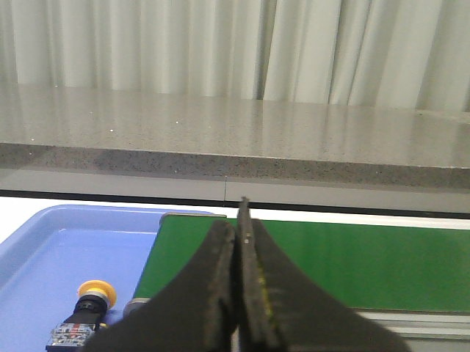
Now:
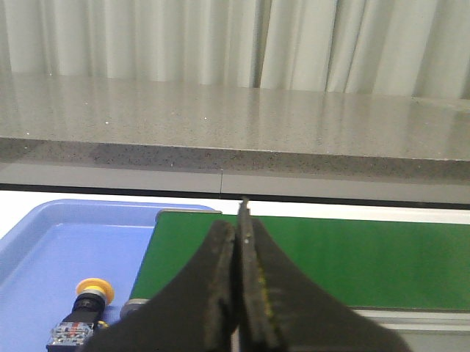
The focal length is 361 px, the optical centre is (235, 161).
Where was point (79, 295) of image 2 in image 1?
[81, 297]
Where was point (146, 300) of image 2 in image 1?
[147, 299]
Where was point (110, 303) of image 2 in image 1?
[112, 307]
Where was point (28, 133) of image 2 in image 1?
[33, 139]
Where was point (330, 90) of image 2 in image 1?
[333, 102]
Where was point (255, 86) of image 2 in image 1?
[258, 98]
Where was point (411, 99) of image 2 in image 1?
[415, 111]
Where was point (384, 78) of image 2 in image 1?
[387, 90]
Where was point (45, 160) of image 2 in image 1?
[50, 166]
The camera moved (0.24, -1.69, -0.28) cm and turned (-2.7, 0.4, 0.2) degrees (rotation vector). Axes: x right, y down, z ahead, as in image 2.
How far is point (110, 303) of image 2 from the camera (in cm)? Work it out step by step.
Same point in image 1: (112, 307)
Lens distortion: small
Without the rotation = (112, 307) rotated by (2.7, -0.4, -0.2) degrees = (112, 288)
Parallax in y = 288 - 303 = -15 px
Pixels from centre = 288 - 161 = 127 px
Depth = (focal length × move down - pixels from centre × move ahead) / parallax = (361 × (-1.69) - 127 × (-0.28)) / (-15) = (-610.09 - (-35.56)) / (-15) = -574.53 / (-15) = 38.3 cm
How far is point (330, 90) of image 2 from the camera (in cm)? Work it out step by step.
Same point in image 1: (333, 102)
Lens distortion: small
Without the rotation = (333, 102) rotated by (2.7, -0.4, -0.2) degrees = (331, 84)
Parallax in y = 84 - 90 = -6 px, too small to triangulate
Depth ≈ 115.7 cm
